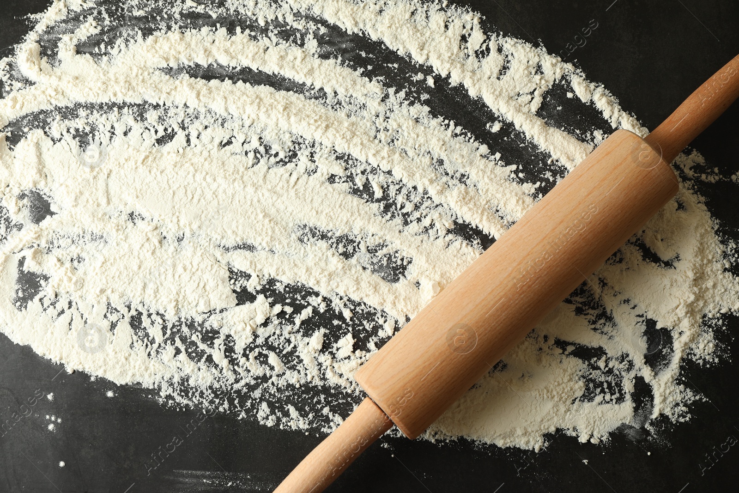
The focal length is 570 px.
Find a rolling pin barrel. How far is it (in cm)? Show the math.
Location: (517, 281)
Edges: (382, 410), (657, 152)
Size in pixels = √((657 − 382)² + (410 − 152)²) = 377 px
Physical size ≈ 24.0 cm
Distance = focal length × physical size ÷ size in pixels = 570 × 24.0 ÷ 377 = 36.3 cm
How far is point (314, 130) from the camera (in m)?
0.433
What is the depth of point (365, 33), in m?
0.443
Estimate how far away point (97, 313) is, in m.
0.426
